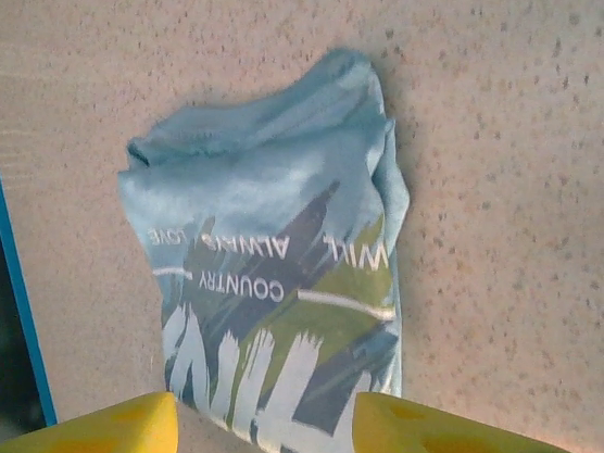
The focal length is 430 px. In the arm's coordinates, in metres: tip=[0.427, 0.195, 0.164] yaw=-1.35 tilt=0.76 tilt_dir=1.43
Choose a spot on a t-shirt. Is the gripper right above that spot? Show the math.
T-shirt: pixel (278, 304)
Spot straight below the gripper: (473, 273)
Offset right in the image: about -0.099 m
Offset up in the image: about -0.031 m
Image right, in the arm's axes = (cos(yaw), sin(yaw)) = (cos(-1.35), sin(-1.35)) = (0.219, -0.976)
Image up, in the arm's axes = (-sin(yaw), cos(yaw)) = (0.976, 0.219)
Move = offset right * image right + offset up * image up = -0.099 * (0.219, -0.976) + (-0.031) * (0.976, 0.219) = (-0.052, 0.090) m
Target = tip + move = (0.427, 0.195) + (-0.052, 0.090) = (0.375, 0.285) m
Distance to move = sqrt((-0.052)^2 + 0.090^2) = 0.104 m
Lined up (within 0.02 m)? 0.104 >= 0.02, so no
